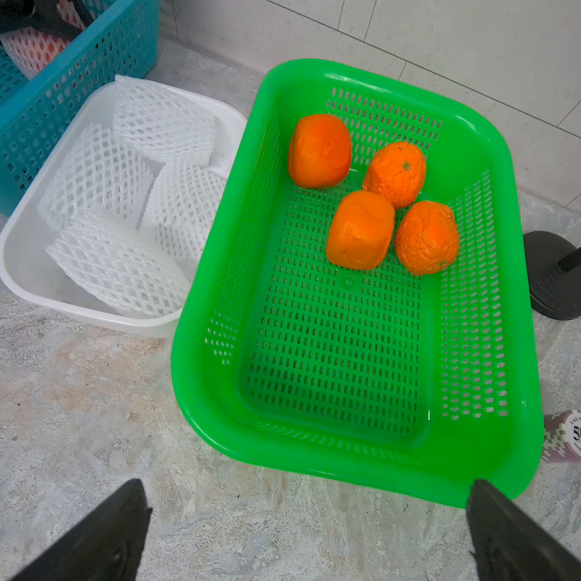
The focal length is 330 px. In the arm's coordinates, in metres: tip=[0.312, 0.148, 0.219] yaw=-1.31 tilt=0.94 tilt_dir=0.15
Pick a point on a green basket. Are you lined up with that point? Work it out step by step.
Green basket: at (360, 378)
Going straight down, the gripper lands at: (265, 487)
Error right in the picture ≈ 0.089 m
Error up in the picture ≈ 0.092 m
Picture right, in the arm's axes = (cos(yaw), sin(yaw)) = (cos(-1.31), sin(-1.31)) = (0.258, -0.966)
Picture up, in the arm's axes = (-sin(yaw), cos(yaw)) = (0.966, 0.258)
Move = error right * picture right + error up * picture up = 0.089 * (0.258, -0.966) + 0.092 * (0.966, 0.258) = (0.112, -0.062) m
Target = tip + move = (0.312, 0.148) + (0.112, -0.062) = (0.424, 0.086) m
Length of the move = sqrt(0.112^2 + (-0.062)^2) = 0.128 m
Lined up (within 0.02 m)? 0.128 >= 0.02, so no
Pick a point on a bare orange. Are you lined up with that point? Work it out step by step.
Bare orange: at (428, 233)
Going straight down, the gripper lands at: (265, 487)
Error right in the picture ≈ 0.147 m
Error up in the picture ≈ 0.216 m
Picture right, in the arm's axes = (cos(yaw), sin(yaw)) = (cos(-1.31), sin(-1.31)) = (0.258, -0.966)
Picture up, in the arm's axes = (-sin(yaw), cos(yaw)) = (0.966, 0.258)
Move = error right * picture right + error up * picture up = 0.147 * (0.258, -0.966) + 0.216 * (0.966, 0.258) = (0.247, -0.086) m
Target = tip + move = (0.312, 0.148) + (0.247, -0.086) = (0.559, 0.062) m
Length of the move = sqrt(0.247^2 + (-0.086)^2) = 0.262 m
Lined up (within 0.02 m)? 0.262 >= 0.02, so no
